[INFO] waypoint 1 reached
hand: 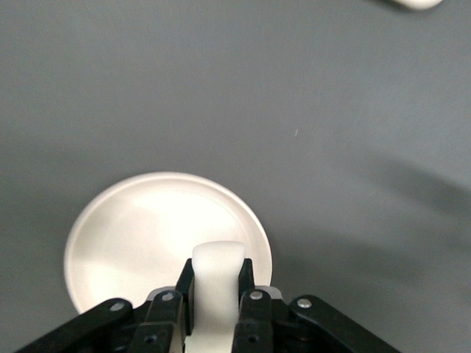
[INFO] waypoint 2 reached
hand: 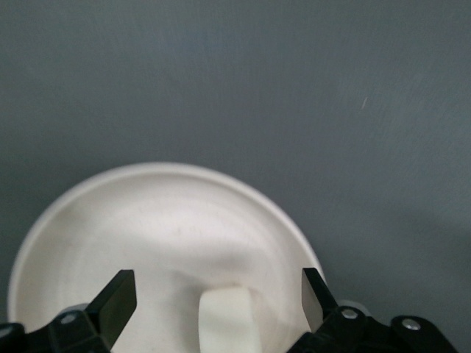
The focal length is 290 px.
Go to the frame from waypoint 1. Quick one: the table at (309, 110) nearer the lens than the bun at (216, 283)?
no
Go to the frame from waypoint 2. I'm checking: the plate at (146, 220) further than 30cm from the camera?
no
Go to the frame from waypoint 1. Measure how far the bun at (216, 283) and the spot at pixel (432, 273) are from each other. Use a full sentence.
The direct distance between the bun at (216, 283) and the spot at pixel (432, 273) works out to 31.8cm.
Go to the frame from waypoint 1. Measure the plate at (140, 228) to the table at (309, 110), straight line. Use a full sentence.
From the plate at (140, 228) to the table at (309, 110) it is 20.7cm.
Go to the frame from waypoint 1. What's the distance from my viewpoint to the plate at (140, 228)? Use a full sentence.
The plate at (140, 228) is at a depth of 28.9cm.
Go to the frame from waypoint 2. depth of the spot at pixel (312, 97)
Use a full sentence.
Measured from the camera, the spot at pixel (312, 97) is 18.1cm away.
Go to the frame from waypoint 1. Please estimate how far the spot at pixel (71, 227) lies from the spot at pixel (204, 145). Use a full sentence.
Taking depth into account, the spot at pixel (71, 227) and the spot at pixel (204, 145) are 16.0cm apart.
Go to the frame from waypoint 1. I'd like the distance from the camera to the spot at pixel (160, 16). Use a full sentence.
The spot at pixel (160, 16) appears at a camera distance of 25.6cm.
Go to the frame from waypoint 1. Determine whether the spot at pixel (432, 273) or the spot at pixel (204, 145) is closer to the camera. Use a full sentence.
Between the spot at pixel (432, 273) and the spot at pixel (204, 145), the lens is nearest to the spot at pixel (204, 145).
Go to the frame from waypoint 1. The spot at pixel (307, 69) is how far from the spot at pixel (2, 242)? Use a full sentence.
The distance separating the spot at pixel (2, 242) and the spot at pixel (307, 69) is roughly 35.1cm.
